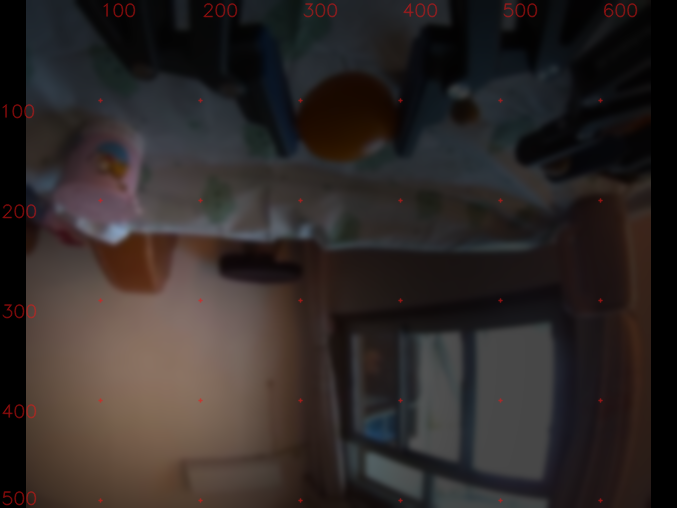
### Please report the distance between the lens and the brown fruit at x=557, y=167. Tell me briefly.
0.131 m or so.

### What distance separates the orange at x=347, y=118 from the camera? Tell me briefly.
Roughly 0.096 m from the viewpoint.

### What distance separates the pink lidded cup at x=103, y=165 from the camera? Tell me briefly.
That's 0.212 m.

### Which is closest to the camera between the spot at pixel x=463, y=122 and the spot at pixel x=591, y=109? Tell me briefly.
I'd say the spot at pixel x=591, y=109.

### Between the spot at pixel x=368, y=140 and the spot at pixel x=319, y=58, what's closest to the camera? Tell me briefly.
The spot at pixel x=368, y=140, it seems.

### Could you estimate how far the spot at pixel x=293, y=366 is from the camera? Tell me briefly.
Estimated at 2.496 m.

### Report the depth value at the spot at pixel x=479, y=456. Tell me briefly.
Maybe 1.288 m.

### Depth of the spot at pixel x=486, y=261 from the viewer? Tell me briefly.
1.369 m.

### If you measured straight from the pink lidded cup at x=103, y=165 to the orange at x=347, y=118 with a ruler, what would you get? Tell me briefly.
I get 0.254 m.

